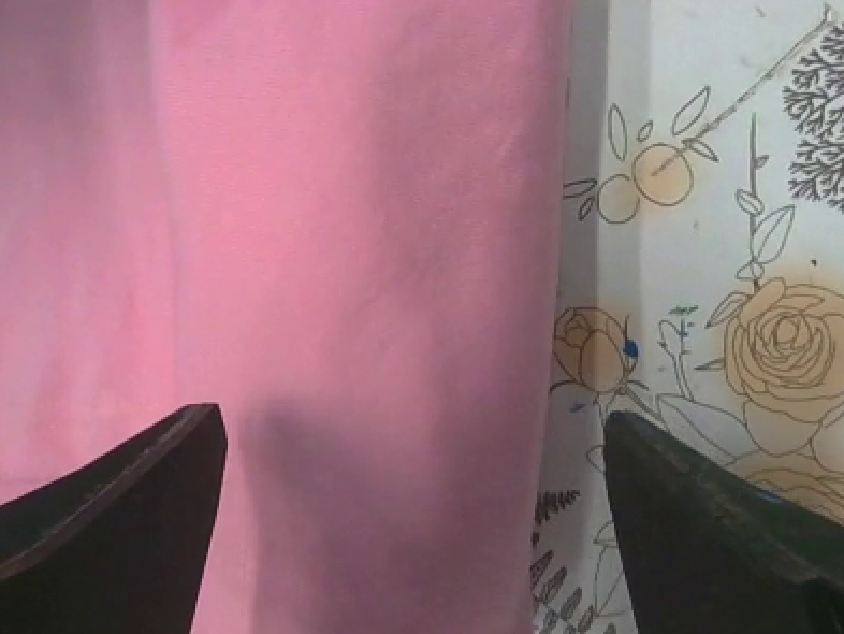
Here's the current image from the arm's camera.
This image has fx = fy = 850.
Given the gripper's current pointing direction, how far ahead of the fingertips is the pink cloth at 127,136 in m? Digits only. 0.087
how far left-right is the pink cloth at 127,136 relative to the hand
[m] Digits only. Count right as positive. -0.071
